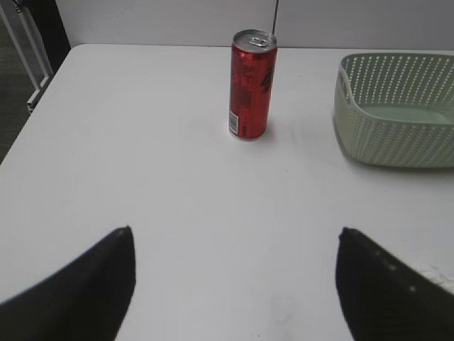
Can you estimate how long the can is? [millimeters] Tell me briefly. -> around 149 mm
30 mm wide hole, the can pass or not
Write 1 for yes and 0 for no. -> 0
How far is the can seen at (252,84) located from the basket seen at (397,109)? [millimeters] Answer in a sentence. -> It comes to 262 mm.
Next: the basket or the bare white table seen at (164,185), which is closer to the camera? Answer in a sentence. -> The bare white table is the nearer one.
